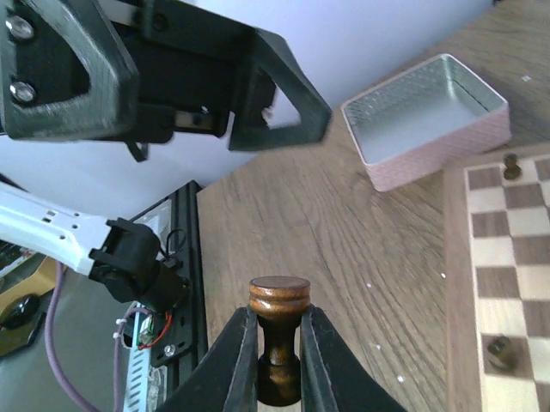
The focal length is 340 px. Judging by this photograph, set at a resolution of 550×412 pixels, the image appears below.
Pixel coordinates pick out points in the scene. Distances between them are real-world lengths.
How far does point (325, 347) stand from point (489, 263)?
293 mm

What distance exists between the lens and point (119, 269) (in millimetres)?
401

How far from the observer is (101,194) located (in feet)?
2.376

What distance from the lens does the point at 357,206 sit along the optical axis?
45.4 centimetres

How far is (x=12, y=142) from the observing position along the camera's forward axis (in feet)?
2.029

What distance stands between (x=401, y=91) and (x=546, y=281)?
360 millimetres

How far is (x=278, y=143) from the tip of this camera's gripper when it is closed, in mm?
88

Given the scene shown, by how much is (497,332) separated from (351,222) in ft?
0.687

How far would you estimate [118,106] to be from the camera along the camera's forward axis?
8.8 centimetres

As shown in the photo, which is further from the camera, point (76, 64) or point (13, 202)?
point (13, 202)

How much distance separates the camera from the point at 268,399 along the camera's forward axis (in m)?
0.084

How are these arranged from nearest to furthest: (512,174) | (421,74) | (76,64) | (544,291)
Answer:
1. (76,64)
2. (544,291)
3. (512,174)
4. (421,74)

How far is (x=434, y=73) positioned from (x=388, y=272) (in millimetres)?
335

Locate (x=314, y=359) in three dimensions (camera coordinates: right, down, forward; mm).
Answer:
(8, 30, 66)

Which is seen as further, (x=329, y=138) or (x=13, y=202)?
(x=329, y=138)

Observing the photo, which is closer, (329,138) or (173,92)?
(173,92)

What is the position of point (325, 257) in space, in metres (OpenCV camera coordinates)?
(0.066, 0.066, 0.425)

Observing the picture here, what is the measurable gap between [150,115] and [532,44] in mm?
577

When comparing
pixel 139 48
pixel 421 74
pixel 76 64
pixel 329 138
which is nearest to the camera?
pixel 76 64

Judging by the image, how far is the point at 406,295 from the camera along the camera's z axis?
342mm

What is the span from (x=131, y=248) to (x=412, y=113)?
451mm

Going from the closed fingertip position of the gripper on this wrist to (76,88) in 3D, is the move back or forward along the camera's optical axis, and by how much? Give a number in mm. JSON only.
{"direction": "forward", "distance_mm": 36}

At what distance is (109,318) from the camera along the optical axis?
1.880ft

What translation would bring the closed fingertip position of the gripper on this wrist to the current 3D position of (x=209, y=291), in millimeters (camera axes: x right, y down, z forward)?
(-96, 92, 398)

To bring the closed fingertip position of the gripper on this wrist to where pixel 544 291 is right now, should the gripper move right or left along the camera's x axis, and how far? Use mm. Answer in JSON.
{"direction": "right", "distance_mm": 213}

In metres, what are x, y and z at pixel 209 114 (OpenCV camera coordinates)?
(-0.037, -0.053, 0.193)

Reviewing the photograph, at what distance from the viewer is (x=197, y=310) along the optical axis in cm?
47.1
